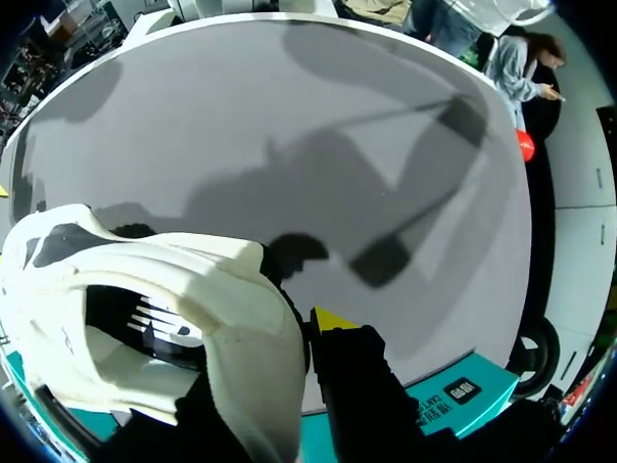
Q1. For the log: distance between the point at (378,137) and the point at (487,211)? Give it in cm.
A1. ~25.4 centimeters

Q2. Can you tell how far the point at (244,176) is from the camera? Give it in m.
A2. ~0.219 meters

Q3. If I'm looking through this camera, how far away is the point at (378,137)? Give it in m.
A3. ~0.247 meters

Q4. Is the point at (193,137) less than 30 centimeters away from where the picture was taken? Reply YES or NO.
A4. YES

